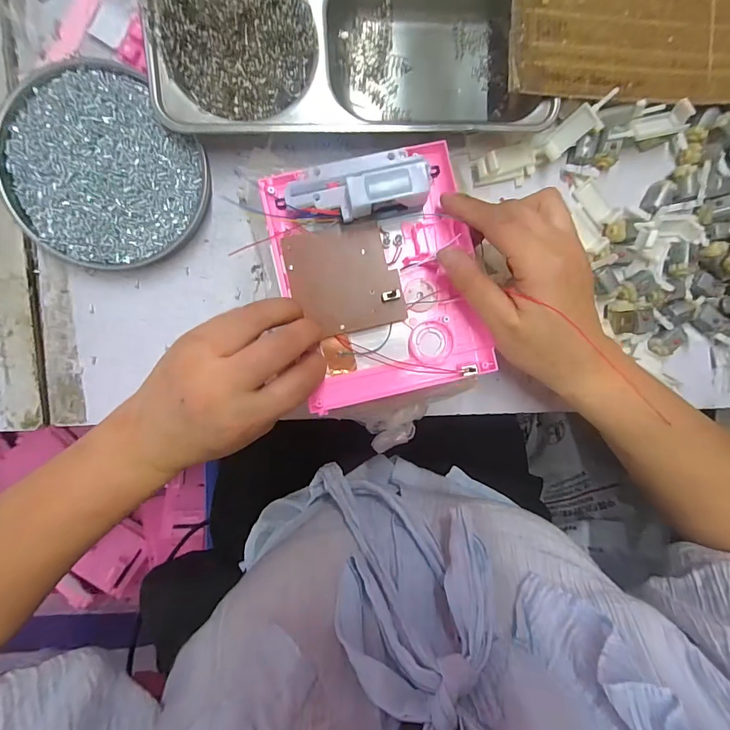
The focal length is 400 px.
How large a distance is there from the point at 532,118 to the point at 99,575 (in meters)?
0.997

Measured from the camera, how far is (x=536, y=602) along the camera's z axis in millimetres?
219

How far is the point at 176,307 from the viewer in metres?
0.323

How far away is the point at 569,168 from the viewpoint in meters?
0.320

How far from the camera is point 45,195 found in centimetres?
28.3

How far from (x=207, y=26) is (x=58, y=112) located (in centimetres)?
11.9

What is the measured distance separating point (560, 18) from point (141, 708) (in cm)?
52.8

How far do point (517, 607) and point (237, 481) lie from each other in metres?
0.364

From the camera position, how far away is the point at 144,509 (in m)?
0.806

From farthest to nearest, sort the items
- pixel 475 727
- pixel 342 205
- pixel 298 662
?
pixel 342 205 → pixel 298 662 → pixel 475 727

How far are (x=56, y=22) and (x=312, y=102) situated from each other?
0.631ft

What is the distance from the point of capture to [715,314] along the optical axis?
0.340 metres

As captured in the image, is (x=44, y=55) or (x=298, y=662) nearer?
(x=298, y=662)

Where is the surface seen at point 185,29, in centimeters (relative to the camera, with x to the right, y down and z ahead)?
(-11.5, -21.8, 25.3)

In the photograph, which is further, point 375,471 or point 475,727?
point 375,471

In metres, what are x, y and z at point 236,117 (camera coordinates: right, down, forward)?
(-0.086, -0.169, 0.267)

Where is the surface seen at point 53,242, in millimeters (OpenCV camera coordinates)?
(-217, -87, 285)

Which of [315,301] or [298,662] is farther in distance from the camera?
[315,301]

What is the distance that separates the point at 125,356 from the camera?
327 mm

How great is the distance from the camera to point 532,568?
240 millimetres

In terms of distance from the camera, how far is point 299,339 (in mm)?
229

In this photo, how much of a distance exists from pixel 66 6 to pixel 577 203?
0.413m

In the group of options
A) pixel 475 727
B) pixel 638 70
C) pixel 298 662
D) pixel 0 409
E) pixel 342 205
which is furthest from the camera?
pixel 0 409
